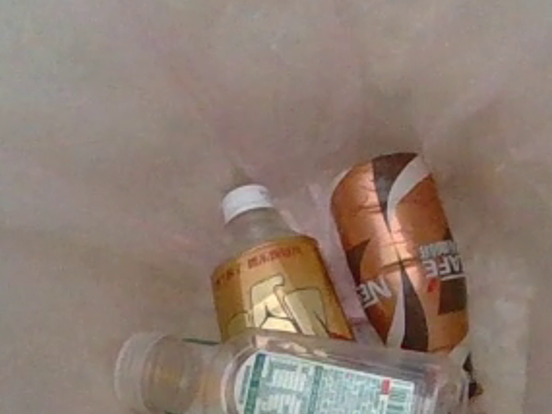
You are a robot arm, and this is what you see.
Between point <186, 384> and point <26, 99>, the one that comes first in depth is point <26, 99>.
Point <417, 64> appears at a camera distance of 35.0 centimetres.
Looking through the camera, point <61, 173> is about 33.0 centimetres away.
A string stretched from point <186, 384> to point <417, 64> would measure 18.2 centimetres.
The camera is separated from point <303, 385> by 31.7 centimetres.
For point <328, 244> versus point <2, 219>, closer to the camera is point <2, 219>.
